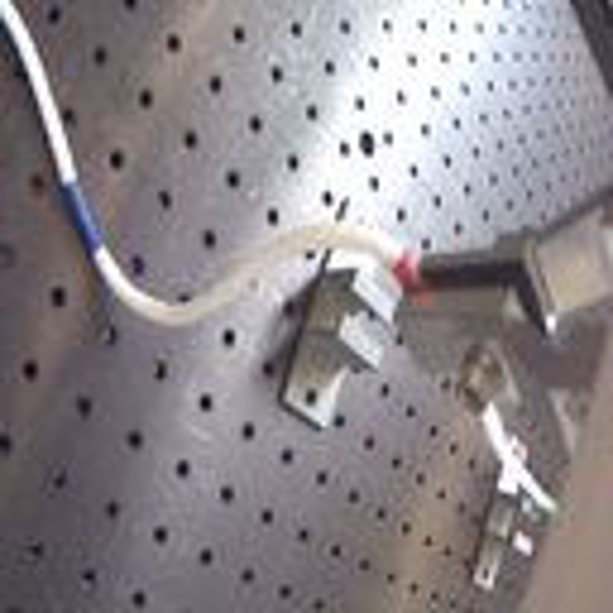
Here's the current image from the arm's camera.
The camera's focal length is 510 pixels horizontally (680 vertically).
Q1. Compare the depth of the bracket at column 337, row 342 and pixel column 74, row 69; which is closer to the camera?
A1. pixel column 74, row 69

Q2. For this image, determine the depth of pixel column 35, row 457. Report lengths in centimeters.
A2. approximately 17.6 centimeters

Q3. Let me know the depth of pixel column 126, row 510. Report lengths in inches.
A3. approximately 7.8 inches

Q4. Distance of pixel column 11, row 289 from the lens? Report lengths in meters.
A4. approximately 0.170 meters

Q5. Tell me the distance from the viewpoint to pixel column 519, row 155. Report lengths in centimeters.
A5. approximately 37.0 centimeters

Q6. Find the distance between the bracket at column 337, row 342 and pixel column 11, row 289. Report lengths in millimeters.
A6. approximately 144 millimeters

